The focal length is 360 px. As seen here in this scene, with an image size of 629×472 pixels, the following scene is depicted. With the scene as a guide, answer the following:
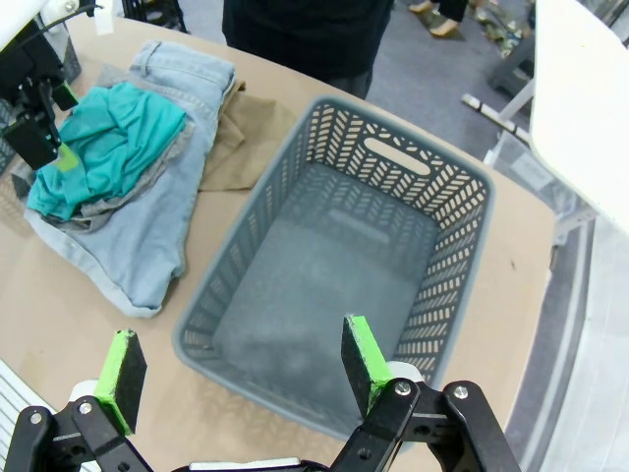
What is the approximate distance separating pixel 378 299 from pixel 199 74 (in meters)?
0.345

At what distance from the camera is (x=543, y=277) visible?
16.29 inches

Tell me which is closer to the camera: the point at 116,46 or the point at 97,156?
the point at 97,156

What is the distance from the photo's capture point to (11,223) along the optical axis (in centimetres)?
39.1

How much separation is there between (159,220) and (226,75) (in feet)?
0.629

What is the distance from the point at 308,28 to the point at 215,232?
1.144 ft

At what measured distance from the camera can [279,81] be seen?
49.1cm

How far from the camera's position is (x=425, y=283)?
1.306 ft

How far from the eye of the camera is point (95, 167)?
322 millimetres

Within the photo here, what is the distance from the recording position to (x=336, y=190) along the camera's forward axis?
44.5 centimetres

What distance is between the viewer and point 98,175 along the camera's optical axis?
317mm

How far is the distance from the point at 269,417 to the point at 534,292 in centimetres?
36.5

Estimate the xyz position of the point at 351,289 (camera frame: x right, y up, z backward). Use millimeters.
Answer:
(40, -55, -409)

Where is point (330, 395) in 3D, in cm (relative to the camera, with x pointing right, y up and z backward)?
(1.6, -16.8, -36.5)

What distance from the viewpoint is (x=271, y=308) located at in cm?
39.7

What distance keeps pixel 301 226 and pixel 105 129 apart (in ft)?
0.841

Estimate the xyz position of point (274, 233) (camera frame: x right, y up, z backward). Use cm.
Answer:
(-5.0, 1.0, -42.6)

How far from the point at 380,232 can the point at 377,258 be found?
0.108ft

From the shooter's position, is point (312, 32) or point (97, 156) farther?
point (312, 32)

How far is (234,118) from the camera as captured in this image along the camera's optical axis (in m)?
0.441
